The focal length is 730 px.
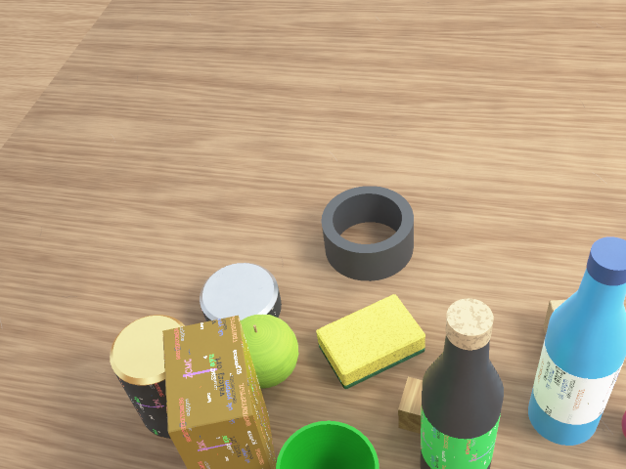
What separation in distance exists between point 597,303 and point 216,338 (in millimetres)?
283

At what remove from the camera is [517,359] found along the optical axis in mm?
722

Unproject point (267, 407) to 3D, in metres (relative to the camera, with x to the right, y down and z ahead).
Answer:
(-0.045, 0.171, 0.711)

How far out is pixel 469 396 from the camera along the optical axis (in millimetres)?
521

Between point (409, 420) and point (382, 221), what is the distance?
10.36 inches

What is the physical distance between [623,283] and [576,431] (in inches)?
7.40

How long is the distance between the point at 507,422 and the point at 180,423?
31.9 cm

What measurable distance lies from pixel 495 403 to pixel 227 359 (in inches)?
7.90

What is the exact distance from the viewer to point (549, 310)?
0.71m

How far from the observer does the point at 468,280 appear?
2.595 feet

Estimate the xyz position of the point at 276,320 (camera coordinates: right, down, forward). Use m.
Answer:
(-0.036, 0.084, 0.706)

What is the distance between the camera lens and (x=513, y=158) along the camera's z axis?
2.980ft

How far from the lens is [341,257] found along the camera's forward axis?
788 mm

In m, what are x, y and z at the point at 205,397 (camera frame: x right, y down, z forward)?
(-0.079, 0.121, 0.534)

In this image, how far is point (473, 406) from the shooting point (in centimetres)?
52.6

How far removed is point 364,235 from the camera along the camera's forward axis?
0.85 m

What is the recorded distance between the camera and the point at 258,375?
2.246ft

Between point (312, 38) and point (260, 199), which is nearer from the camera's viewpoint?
point (260, 199)

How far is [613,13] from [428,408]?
2.593 ft
